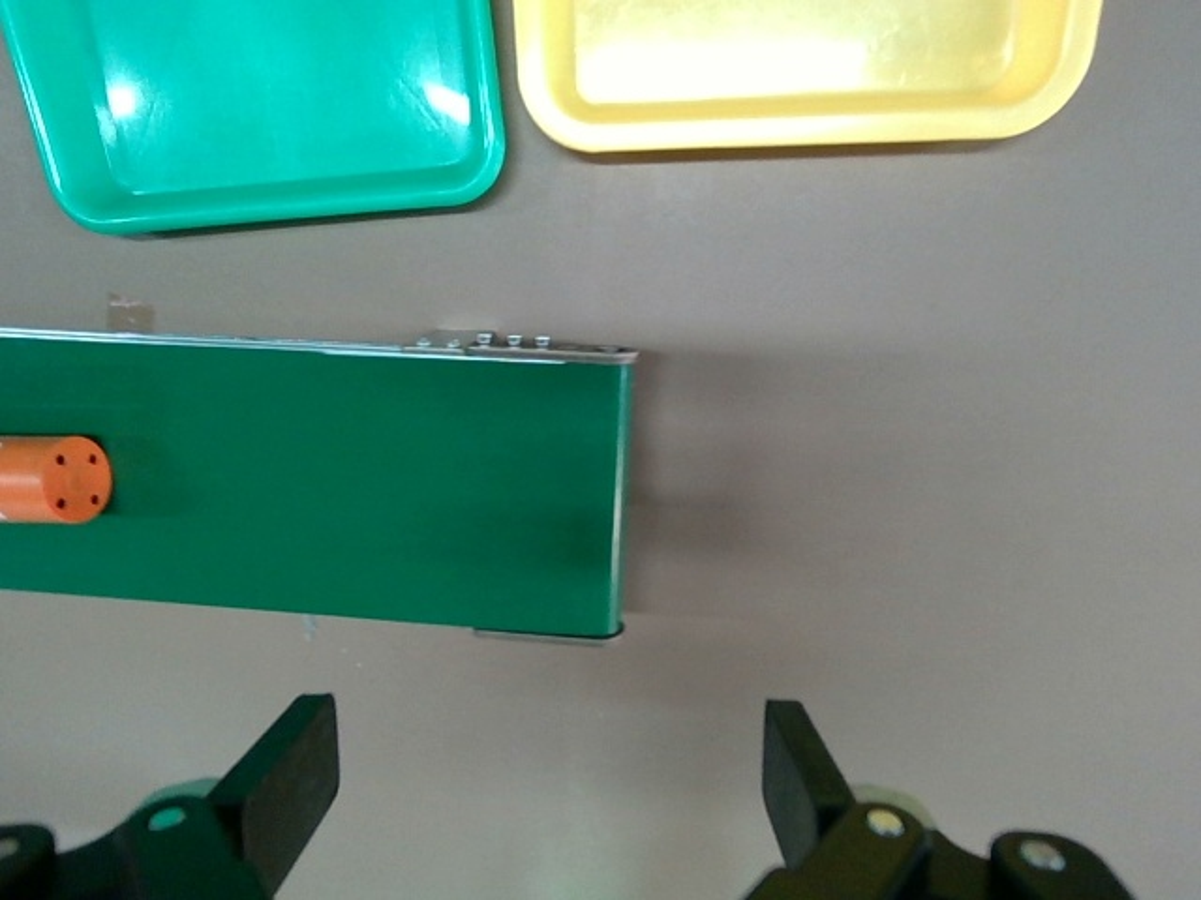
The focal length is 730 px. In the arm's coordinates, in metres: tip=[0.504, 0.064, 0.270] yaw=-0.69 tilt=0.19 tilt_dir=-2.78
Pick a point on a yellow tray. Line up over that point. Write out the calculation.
Yellow tray: at (807, 75)
Going straight down, the gripper lands at: (618, 457)
Error right in the picture: about 0.093 m
Error up in the picture: about 0.184 m
Picture right, in the arm's axes = (cos(yaw), sin(yaw)) = (cos(-0.69), sin(-0.69)) = (0.771, -0.637)
Picture up, in the arm's axes = (-sin(yaw), cos(yaw)) = (0.637, 0.771)
Move = error right * picture right + error up * picture up = 0.093 * (0.771, -0.637) + 0.184 * (0.637, 0.771) = (0.189, 0.083) m
New position = tip + move = (0.504, 0.064) + (0.189, 0.083) = (0.693, 0.147) m
Distance to move = sqrt(0.189^2 + 0.083^2) = 0.206 m
Lined up already (within 0.02 m)? 0.206 >= 0.02, so no
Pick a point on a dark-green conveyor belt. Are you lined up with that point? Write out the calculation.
Dark-green conveyor belt: at (376, 488)
Going straight down, the gripper lands at: (618, 457)
Error right in the picture: about -0.125 m
Error up in the picture: about -0.016 m
Picture right, in the arm's axes = (cos(yaw), sin(yaw)) = (cos(-0.69), sin(-0.69)) = (0.771, -0.637)
Picture up, in the arm's axes = (-sin(yaw), cos(yaw)) = (0.637, 0.771)
Move = error right * picture right + error up * picture up = -0.125 * (0.771, -0.637) + (-0.016) * (0.637, 0.771) = (-0.107, 0.067) m
New position = tip + move = (0.504, 0.064) + (-0.107, 0.067) = (0.397, 0.131) m
Distance to move = sqrt((-0.107)^2 + 0.067^2) = 0.126 m
Lined up (within 0.02 m)? 0.126 >= 0.02, so no
